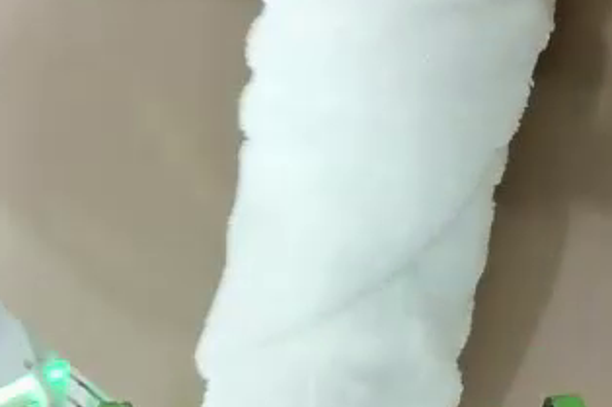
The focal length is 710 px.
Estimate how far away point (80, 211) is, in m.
0.364
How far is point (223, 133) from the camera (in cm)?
29.2
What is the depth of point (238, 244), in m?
0.196
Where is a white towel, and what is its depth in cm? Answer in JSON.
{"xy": [400, 32], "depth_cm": 15.4}
